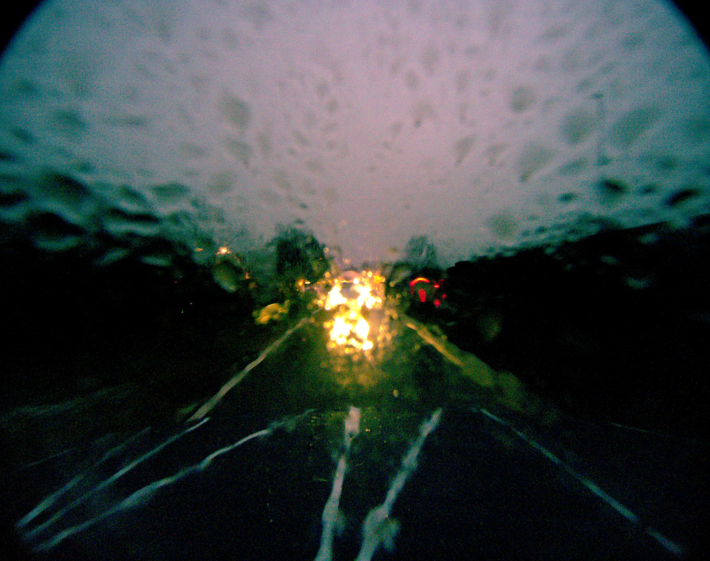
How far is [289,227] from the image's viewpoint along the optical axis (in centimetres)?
2375

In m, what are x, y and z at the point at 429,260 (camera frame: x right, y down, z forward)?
(3.10, -0.95, 10.59)

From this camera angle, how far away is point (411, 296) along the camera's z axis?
11.0 m

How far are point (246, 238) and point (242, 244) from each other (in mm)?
2044

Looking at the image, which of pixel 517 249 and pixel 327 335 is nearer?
pixel 327 335

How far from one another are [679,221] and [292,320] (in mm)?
14560

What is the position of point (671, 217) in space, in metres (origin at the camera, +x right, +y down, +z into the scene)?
(10.98, -2.29, 8.70)

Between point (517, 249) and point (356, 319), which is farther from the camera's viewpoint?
point (517, 249)

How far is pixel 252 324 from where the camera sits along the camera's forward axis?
654 centimetres

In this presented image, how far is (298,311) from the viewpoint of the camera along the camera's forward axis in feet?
43.6

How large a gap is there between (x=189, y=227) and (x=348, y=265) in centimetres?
908

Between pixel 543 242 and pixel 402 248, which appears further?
pixel 543 242

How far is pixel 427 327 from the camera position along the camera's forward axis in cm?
767

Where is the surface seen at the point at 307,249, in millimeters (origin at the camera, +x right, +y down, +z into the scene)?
(-4365, -3006, 22153)

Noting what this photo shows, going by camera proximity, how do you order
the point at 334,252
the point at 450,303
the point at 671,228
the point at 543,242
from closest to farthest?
1. the point at 671,228
2. the point at 543,242
3. the point at 450,303
4. the point at 334,252

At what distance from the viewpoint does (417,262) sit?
11110 millimetres

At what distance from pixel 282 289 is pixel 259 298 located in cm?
447

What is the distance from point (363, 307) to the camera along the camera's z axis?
12.7m

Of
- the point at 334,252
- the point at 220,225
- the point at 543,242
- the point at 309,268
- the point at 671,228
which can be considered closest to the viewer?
the point at 671,228

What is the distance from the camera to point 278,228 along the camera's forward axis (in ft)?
78.0

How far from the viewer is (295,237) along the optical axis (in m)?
22.8

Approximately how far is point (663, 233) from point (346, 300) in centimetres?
1220

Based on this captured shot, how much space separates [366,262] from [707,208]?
5259cm
